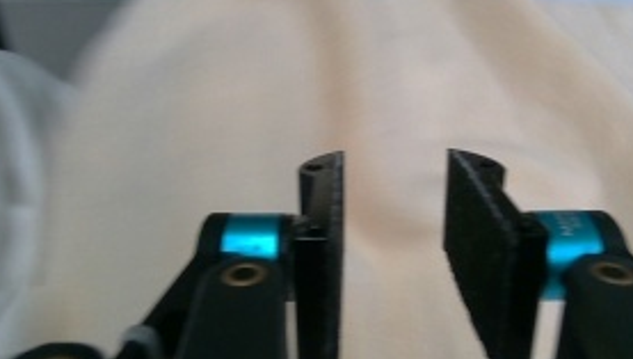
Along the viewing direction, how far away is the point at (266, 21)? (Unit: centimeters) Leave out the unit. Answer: 35.8
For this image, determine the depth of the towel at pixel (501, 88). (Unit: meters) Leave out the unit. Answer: 0.336
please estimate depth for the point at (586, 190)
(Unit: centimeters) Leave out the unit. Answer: 28.8
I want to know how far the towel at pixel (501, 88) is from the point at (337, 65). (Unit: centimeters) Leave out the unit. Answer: 11.5
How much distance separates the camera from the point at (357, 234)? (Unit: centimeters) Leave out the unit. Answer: 26.3
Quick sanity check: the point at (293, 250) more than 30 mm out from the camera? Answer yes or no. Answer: yes
